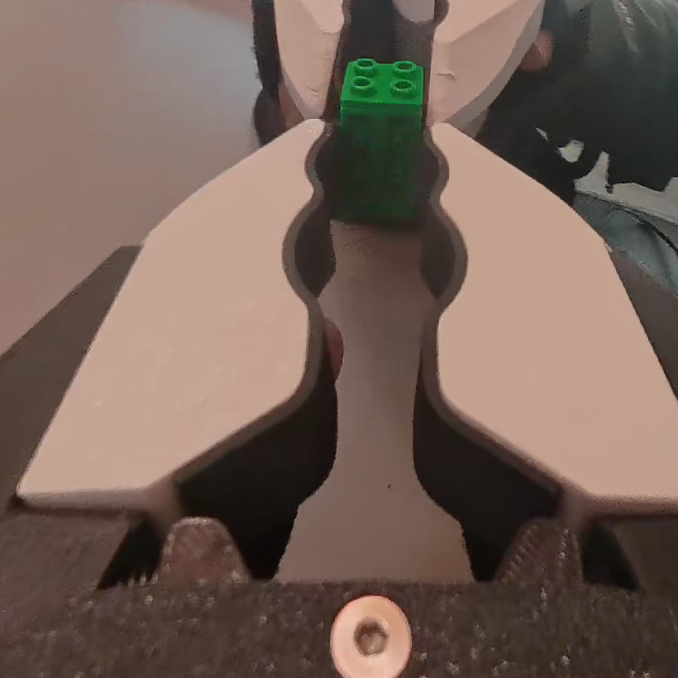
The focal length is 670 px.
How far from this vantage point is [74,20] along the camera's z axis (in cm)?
36.9

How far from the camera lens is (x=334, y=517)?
0.741 feet

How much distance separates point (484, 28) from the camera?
14.0 cm

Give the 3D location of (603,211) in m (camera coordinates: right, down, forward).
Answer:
(0.191, -0.094, 0.458)

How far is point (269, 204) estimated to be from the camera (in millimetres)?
101

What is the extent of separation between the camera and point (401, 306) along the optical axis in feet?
0.958

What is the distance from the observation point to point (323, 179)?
121mm

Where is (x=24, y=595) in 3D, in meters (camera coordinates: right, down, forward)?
(-0.025, 0.020, 0.063)

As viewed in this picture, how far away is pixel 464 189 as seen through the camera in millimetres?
103

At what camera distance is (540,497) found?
68mm

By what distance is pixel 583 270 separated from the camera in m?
0.089

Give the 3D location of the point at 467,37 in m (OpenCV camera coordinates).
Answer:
(0.029, -0.069, 0.139)
